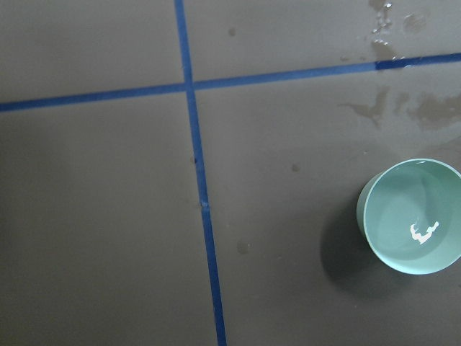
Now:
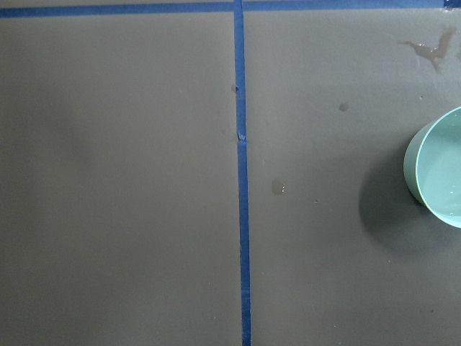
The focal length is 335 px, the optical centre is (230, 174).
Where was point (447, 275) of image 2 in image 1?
[411, 314]
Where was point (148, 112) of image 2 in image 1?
[114, 189]
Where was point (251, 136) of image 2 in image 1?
[213, 203]
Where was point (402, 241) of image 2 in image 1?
[364, 286]
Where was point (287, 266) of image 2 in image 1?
[260, 321]
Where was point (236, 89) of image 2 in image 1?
[195, 160]
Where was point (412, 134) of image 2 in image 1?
[361, 186]
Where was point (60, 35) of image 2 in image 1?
[26, 127]
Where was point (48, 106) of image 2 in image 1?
[18, 193]
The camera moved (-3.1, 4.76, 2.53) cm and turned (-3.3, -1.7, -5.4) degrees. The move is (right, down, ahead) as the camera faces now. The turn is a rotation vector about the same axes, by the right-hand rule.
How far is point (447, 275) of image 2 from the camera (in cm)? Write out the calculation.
In image 1: (411, 314)
Lens distortion: small
With the camera's turn undone = (411, 314) rotated by (3.3, 1.7, 5.4) degrees = (406, 310)
Disparity in x = 406 − 447 = -41 px
Pixels from centre = 406 − 230 = 176 px
Depth = (focal length × move right − pixels from centre × move ahead) / disparity = (335 × (-3.1) − 176 × 2.53) / (-41) = (-1038.5 − 445.28) / (-41) = -1483.78 / (-41) = 36.2 cm
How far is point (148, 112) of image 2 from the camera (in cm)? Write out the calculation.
In image 1: (114, 189)
Lens distortion: small
With the camera's turn undone = (114, 189) rotated by (3.3, 1.7, 5.4) degrees = (125, 159)
Disparity in y = 159 − 112 = 47 px
Pixels from centre = 159 − 174 = -15 px
Depth = (focal length × move down − pixels from centre × move ahead) / disparity = (335 × 4.76 − (-15) × 2.53) / 47 = (1594.6 − (-37.95)) / 47 = 1632.55 / 47 = 34.7 cm
